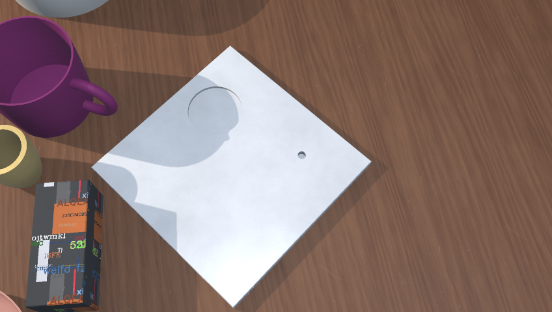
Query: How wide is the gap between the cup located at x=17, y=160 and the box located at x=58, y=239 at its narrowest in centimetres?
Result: 1.9
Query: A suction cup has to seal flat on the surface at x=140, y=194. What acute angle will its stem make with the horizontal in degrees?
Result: 90
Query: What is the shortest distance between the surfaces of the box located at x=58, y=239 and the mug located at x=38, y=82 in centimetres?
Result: 6.0
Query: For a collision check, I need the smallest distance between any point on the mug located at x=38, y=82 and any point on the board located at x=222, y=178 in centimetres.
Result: 2.4
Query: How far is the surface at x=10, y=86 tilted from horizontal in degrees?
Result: 84
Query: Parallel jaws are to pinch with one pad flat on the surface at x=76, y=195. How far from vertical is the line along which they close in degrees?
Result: 0
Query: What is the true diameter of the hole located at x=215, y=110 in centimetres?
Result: 5.3
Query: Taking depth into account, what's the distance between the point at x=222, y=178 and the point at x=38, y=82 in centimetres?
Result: 21.3
